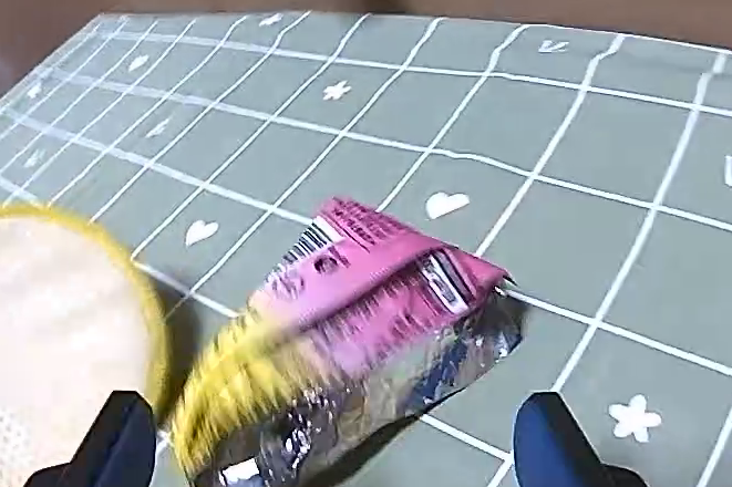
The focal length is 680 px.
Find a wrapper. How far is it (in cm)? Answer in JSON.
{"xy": [358, 351], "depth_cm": 17.0}
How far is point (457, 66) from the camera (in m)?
0.304
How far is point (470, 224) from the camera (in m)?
0.236
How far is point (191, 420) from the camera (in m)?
0.164
